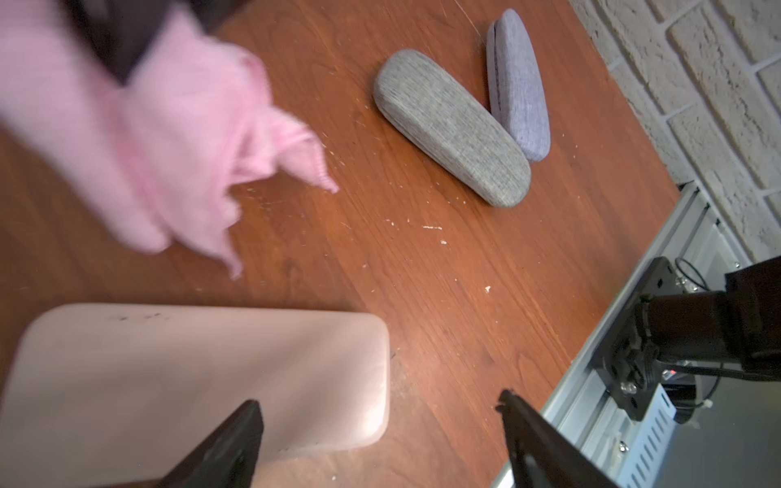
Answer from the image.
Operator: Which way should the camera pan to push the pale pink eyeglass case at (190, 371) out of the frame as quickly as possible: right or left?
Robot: right
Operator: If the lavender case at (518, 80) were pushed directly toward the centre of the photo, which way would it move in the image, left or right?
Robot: left
